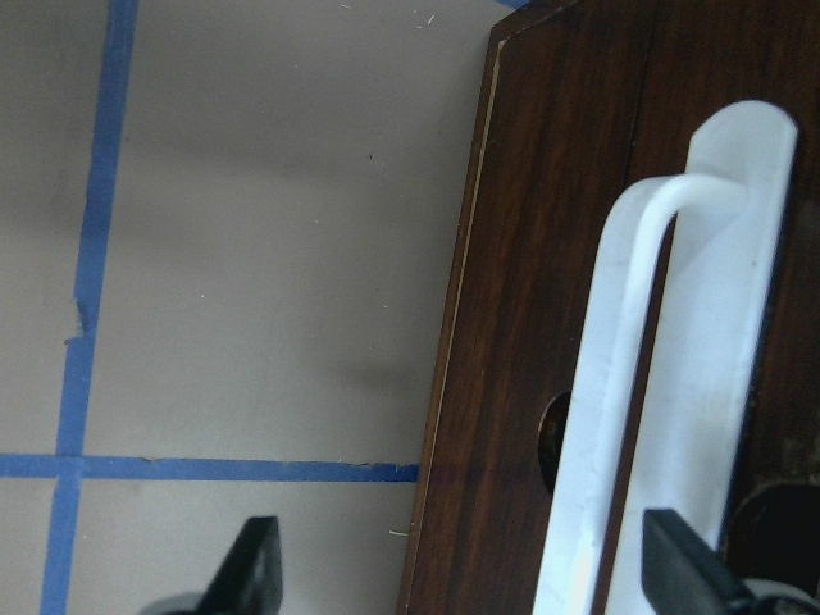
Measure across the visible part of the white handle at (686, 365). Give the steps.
Real size ≈ 3.9 cm
Opposite edges: (581, 345), (748, 377)
Size in pixels = √((748 − 581)² + (377 − 345)²) = 170 px
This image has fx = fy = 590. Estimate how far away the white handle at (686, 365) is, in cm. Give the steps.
Depth = focal length × real size / size in pixels = 590 × 3.9 / 170 = 13.5 cm
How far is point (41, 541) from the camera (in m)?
0.245
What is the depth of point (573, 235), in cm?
21.1
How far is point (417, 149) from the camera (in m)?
0.284
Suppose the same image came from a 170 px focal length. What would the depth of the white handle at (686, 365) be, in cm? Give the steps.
Depth = focal length × real size / size in pixels = 170 × 3.9 / 170 = 3.9 cm
